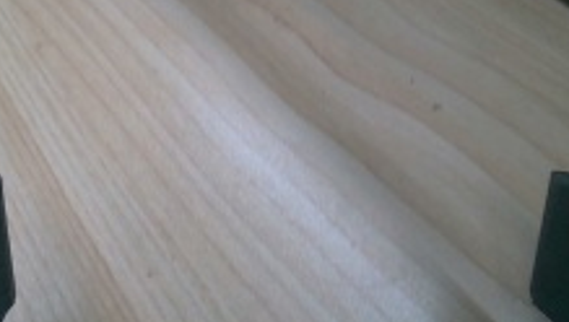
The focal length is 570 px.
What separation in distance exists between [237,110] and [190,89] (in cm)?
1.4

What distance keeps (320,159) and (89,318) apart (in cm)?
6.3

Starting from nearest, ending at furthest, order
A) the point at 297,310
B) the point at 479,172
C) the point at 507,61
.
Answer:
1. the point at 297,310
2. the point at 479,172
3. the point at 507,61

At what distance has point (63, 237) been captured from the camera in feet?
0.40

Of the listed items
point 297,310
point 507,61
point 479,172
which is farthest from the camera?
point 507,61

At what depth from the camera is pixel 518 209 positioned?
0.428 feet

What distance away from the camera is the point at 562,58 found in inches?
6.34

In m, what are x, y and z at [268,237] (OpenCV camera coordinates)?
(-0.004, 0.017, 0.125)

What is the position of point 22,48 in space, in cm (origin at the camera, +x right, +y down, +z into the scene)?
(-7.3, -3.1, 14.9)

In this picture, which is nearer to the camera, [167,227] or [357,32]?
[167,227]

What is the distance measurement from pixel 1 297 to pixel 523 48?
14.4cm

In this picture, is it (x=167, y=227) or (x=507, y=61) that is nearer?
(x=167, y=227)

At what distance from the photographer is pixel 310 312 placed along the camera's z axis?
0.12 m

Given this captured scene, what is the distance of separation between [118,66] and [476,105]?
0.307ft

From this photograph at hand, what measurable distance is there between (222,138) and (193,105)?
0.042ft

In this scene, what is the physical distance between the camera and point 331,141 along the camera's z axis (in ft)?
0.46

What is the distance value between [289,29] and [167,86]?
39 mm

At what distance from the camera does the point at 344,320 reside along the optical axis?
0.382 ft

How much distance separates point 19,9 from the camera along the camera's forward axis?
0.16m

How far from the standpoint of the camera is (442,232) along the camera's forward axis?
128mm

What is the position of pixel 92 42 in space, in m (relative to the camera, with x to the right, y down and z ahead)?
(-0.054, -0.033, 0.152)

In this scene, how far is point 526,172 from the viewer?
13.3 centimetres

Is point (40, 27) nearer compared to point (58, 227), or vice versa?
point (58, 227)
